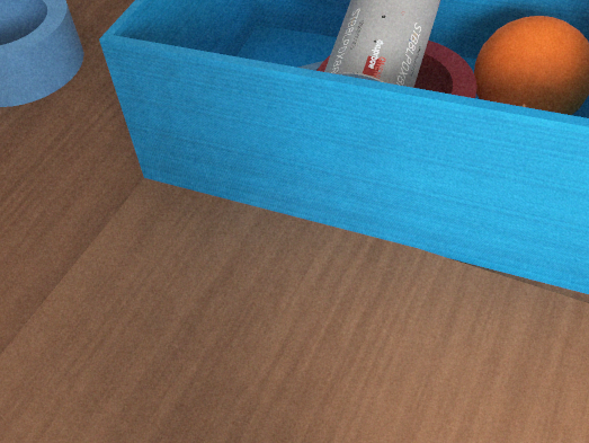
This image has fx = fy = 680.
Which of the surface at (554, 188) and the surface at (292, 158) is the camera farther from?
the surface at (292, 158)
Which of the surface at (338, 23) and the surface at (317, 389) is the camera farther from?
the surface at (338, 23)
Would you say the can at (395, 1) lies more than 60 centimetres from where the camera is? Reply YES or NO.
NO
